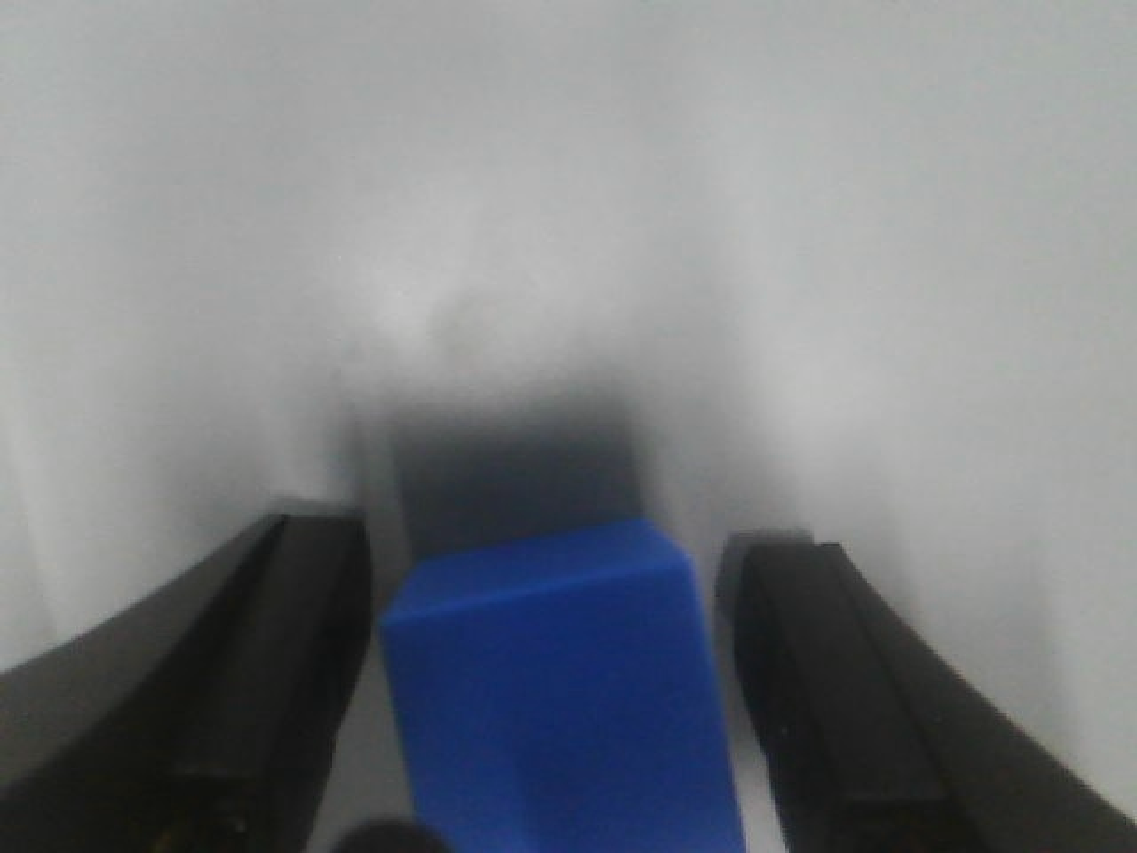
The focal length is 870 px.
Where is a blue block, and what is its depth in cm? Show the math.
Pixel: (551, 667)
Edge pixels: (403, 739), (715, 680)
Size in pixels = √((715 − 403)² + (739 − 680)²) = 318 px
Actual size ≈ 3.6 cm
Depth = focal length × actual size ÷ size in pixels = 870 × 3.6 ÷ 318 = 9.8 cm
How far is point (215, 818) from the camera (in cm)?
7.9
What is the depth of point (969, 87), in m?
0.141
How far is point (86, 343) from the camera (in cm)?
13.3
